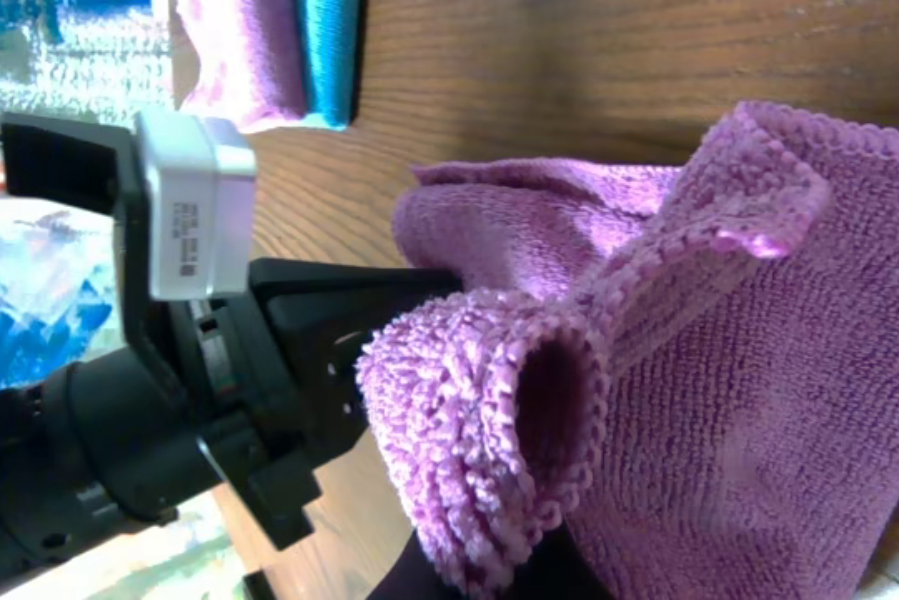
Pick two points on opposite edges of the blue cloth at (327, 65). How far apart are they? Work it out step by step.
Actual size ~ 2.7 cm
Opposite edges: (305, 65), (355, 65)
Size in the image = 355 - 305 = 50 px
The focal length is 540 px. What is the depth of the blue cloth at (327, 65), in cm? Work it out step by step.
Distance = focal length * actual size / size in the image = 540 * 2.7 / 50 = 29.2 cm
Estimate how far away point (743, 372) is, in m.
0.12
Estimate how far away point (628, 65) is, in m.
0.17
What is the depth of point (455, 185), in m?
0.20
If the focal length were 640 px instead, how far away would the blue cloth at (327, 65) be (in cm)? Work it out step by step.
Distance = focal length * actual size / size in the image = 640 * 2.7 / 50 = 34.6 cm
